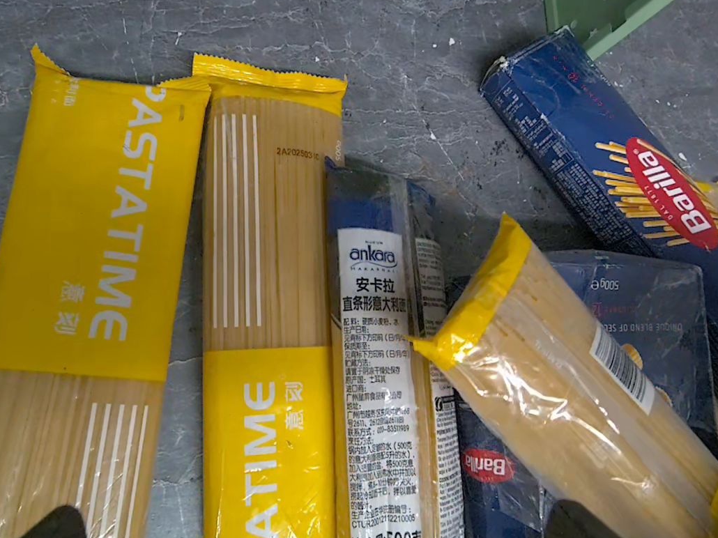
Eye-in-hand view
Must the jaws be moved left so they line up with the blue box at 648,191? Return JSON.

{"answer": false}

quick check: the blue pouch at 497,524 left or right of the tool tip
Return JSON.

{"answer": "right"}

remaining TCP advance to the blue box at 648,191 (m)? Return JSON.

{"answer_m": 0.231}

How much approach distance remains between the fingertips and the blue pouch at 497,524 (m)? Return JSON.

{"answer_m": 0.100}

